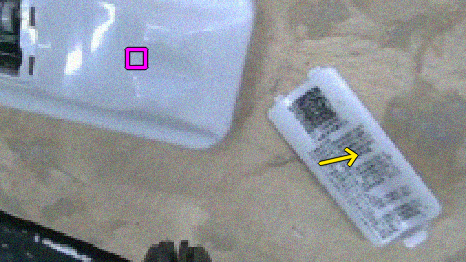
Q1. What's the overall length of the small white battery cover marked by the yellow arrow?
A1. 2.4 inches

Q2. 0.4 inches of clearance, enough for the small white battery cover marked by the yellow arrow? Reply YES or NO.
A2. NO

